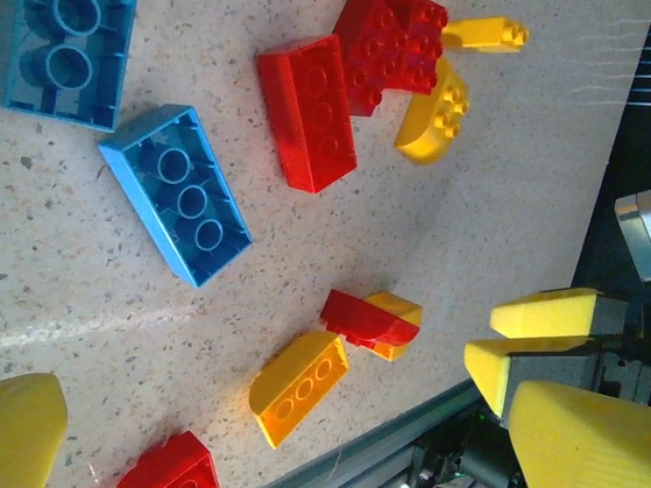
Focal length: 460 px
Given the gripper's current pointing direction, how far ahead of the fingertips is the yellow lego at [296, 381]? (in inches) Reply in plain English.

Measured along the approach axis, the fingertips are short of the yellow lego at [296, 381] by 4.5 in.

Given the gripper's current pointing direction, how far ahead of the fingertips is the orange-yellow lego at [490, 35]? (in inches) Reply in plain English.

Measured along the approach axis, the fingertips are short of the orange-yellow lego at [490, 35] by 8.7 in.

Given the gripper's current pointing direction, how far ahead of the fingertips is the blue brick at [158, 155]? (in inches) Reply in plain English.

Measured along the approach axis, the fingertips are short of the blue brick at [158, 155] by 3.3 in.

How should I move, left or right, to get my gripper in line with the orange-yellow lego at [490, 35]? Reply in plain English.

Relative to the end effector, the orange-yellow lego at [490, 35] falls on the right.

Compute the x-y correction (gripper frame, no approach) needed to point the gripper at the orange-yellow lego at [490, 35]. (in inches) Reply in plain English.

To center the orange-yellow lego at [490, 35] on the tool axis, the gripper moves 4.6 in to the right and 2.3 in up.

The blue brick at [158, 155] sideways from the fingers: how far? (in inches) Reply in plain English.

Taken left-right from the claw, the blue brick at [158, 155] is located 1.8 in to the left.

